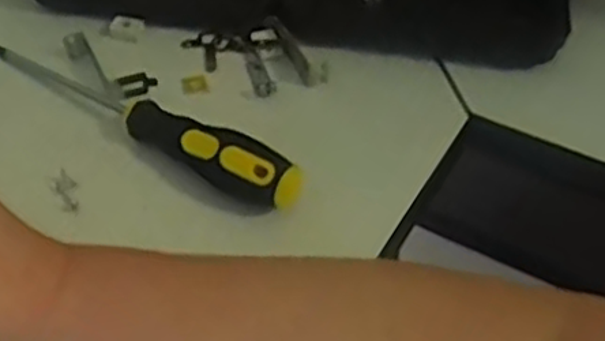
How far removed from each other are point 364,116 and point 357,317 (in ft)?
0.64

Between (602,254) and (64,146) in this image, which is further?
(602,254)

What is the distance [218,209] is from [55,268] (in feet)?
0.50

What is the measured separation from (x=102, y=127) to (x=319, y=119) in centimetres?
12.4

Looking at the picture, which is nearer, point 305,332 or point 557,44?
point 305,332

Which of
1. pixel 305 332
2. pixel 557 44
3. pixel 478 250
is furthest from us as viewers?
pixel 478 250

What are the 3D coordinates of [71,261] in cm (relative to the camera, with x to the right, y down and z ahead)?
(-8.2, 3.2, 28.4)

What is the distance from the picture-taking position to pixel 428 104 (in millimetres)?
483

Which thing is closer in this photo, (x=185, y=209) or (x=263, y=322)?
(x=263, y=322)

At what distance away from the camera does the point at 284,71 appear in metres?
0.49

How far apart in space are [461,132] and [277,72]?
112mm

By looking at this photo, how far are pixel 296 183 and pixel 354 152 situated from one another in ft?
0.23

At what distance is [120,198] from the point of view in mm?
423

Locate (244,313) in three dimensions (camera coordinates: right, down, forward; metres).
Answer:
(-0.021, 0.051, 0.294)

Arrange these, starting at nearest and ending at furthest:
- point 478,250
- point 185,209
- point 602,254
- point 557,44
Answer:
point 185,209, point 557,44, point 602,254, point 478,250

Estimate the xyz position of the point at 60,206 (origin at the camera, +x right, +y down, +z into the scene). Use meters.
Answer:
(-0.126, 0.019, 0.417)

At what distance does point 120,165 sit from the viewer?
1.429ft

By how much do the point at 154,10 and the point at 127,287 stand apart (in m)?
0.28

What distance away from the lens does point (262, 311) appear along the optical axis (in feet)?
0.97

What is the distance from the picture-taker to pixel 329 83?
482mm

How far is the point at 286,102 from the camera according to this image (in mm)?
476

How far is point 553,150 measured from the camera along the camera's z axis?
46.5 cm

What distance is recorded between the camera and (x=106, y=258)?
292 mm
